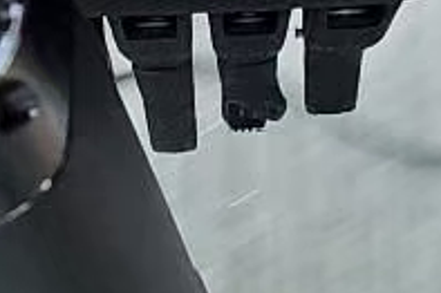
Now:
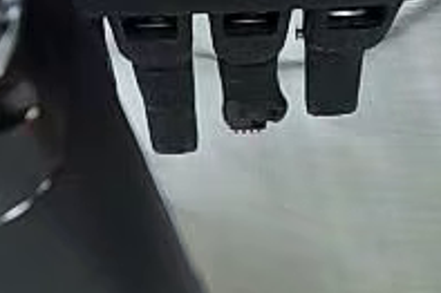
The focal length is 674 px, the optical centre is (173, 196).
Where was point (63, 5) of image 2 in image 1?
on the gripper
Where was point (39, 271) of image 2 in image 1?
on the gripper
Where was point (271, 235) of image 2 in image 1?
out of view
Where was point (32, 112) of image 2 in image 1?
on the gripper
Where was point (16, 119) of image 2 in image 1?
on the gripper
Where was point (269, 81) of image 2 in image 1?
on the gripper
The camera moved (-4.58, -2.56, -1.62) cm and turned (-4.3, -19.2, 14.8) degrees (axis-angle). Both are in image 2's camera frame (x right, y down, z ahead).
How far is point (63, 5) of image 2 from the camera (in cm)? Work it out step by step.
In image 1: it moves with the camera, so can't triangulate
Depth by eye ≈ 6.9 cm
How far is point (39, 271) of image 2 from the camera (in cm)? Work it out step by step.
In image 1: it moves with the camera, so can't triangulate
Depth by eye ≈ 7.1 cm
